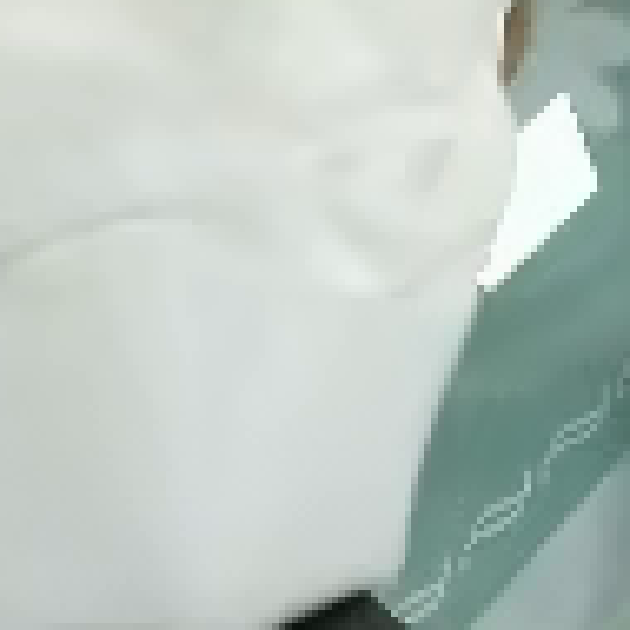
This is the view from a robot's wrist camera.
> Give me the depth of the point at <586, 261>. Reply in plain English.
Around 0.423 meters.
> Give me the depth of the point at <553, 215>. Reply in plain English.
Around 0.412 meters.
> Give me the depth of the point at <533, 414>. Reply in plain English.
Around 0.417 meters.
